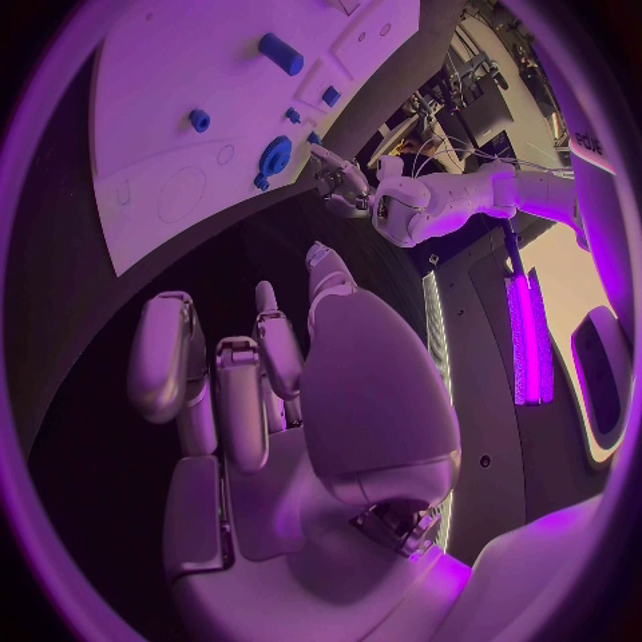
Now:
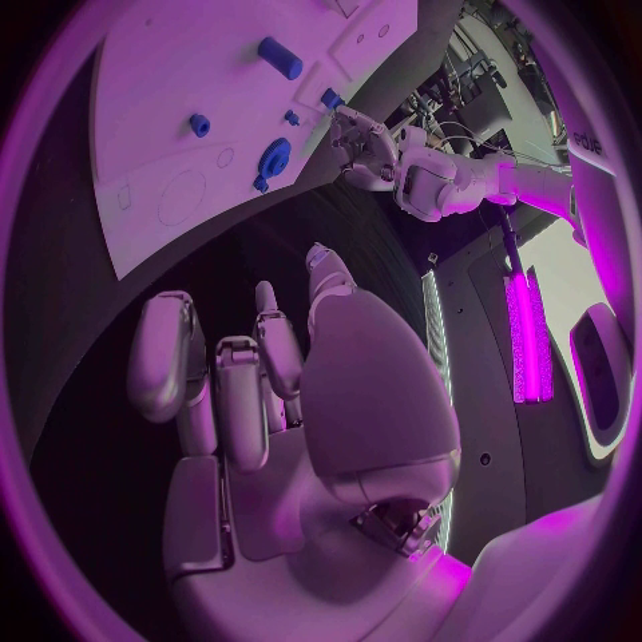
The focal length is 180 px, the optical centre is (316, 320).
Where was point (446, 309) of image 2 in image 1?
[446, 311]
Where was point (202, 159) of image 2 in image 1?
[202, 156]
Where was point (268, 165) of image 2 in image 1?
[268, 163]
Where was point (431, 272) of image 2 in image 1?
[432, 272]
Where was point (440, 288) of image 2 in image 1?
[441, 289]
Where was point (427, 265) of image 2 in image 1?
[428, 266]
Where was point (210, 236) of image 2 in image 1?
[210, 233]
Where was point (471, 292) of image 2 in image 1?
[472, 293]
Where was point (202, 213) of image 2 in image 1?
[202, 210]
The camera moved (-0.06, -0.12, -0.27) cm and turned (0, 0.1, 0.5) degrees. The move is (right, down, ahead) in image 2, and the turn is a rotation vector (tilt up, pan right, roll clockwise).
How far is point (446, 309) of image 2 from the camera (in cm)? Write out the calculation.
In image 1: (446, 311)
Lens distortion: too large to triangulate
Depth by eye: about 179.3 cm
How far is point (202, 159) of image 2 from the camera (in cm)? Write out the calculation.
In image 1: (202, 156)
Lens distortion: too large to triangulate
Depth by eye: about 13.8 cm
